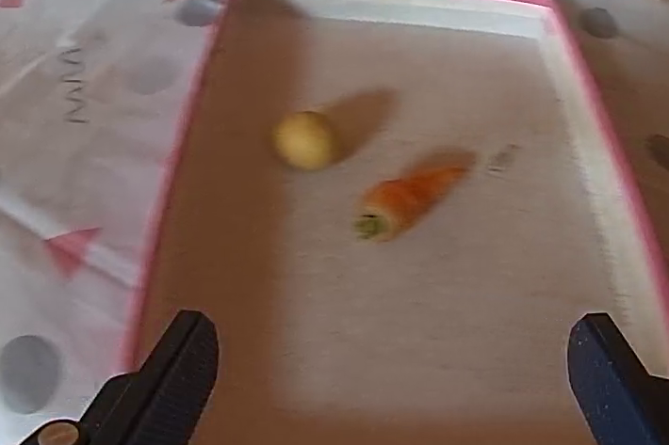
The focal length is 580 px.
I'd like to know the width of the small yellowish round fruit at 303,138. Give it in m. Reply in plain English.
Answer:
roughly 0.026 m
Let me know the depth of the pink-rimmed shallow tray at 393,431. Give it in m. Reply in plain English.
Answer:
Roughly 0.180 m from the viewpoint.
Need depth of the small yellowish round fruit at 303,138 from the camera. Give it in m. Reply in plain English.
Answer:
Maybe 0.237 m.
